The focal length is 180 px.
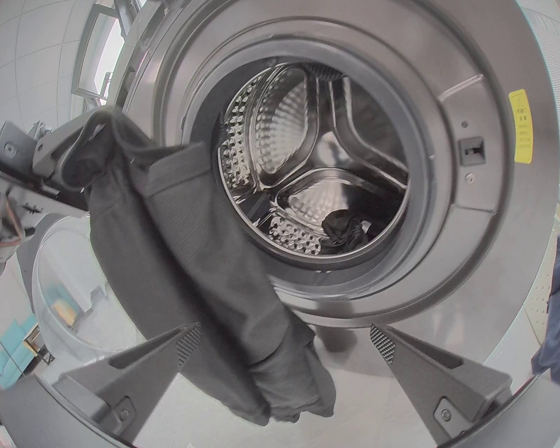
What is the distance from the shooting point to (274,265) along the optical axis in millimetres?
317

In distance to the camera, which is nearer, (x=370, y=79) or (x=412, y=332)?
(x=370, y=79)

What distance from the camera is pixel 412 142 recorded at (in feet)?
0.370

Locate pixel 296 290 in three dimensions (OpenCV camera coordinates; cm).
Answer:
(2.5, 10.4, 27.2)

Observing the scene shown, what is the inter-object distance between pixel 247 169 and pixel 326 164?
0.237 meters

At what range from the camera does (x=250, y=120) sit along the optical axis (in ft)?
1.519

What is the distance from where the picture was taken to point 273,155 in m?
0.503

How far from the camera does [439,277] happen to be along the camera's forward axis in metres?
0.149

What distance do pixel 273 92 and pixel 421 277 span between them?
0.504 meters

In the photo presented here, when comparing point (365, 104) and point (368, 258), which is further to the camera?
point (365, 104)

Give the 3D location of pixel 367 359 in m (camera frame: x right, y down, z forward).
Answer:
(0.175, 0.268, 0.284)

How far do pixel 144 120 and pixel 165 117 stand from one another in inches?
2.26

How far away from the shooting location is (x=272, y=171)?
53.6 centimetres

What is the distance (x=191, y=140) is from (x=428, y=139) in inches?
10.29

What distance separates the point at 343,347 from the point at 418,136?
355mm

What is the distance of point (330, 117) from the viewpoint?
369 millimetres

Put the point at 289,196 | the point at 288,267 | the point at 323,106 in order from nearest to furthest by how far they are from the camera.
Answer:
the point at 288,267 < the point at 323,106 < the point at 289,196

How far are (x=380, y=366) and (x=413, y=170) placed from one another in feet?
1.244

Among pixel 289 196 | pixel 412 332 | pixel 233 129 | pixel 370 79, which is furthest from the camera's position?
pixel 289 196

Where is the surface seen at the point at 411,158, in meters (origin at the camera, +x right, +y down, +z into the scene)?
(0.102, -0.052, 0.119)

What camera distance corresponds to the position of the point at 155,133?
0.795ft

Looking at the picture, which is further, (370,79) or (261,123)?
(261,123)

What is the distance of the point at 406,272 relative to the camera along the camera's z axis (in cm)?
16.7
